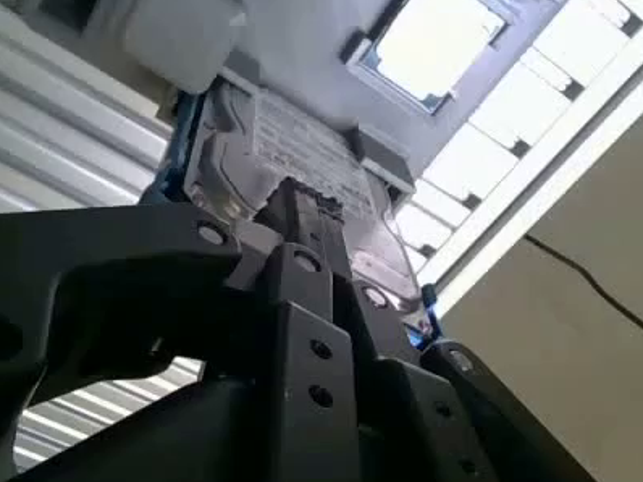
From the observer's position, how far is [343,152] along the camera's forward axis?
306 millimetres

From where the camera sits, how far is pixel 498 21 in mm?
305

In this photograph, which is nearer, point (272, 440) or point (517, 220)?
point (272, 440)

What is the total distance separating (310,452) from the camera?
7.1 cm

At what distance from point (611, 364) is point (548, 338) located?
0.199 metres

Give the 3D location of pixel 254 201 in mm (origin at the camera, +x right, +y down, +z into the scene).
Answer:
(-22, -13, 204)

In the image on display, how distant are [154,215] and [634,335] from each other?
1648 mm

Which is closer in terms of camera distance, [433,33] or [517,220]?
[433,33]

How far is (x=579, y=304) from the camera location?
1480 mm

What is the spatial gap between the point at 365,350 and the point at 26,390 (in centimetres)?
5.6

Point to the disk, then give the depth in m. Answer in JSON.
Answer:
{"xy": [298, 147], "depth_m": 0.272}

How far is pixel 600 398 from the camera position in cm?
166.4

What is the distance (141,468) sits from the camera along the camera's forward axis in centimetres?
6.6

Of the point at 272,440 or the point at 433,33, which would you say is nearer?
the point at 272,440

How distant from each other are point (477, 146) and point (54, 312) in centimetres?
30.8

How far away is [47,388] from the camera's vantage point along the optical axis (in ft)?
0.282

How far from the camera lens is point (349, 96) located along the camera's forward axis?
12.88 inches

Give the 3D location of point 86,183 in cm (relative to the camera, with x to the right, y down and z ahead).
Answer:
(-13.2, -3.2, 35.0)
